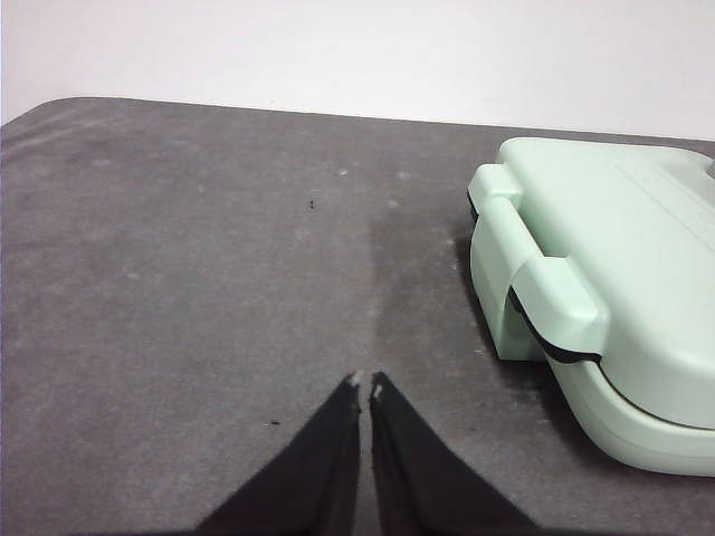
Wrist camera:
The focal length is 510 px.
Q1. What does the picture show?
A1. A pale green, rounded, lidded object sits at the right of a mostly bare dark surface, with dark gripper fingers at the bottom edge.

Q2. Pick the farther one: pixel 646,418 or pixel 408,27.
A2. pixel 408,27

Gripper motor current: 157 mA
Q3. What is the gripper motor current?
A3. 157 mA

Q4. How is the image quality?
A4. The scene is evenly lit and fairly clear, though the gripper at the bottom is blurry.

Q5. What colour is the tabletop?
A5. Dark grey

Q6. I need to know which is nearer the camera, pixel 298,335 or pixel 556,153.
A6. pixel 298,335

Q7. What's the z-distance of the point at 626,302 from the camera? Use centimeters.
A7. 21.6 cm

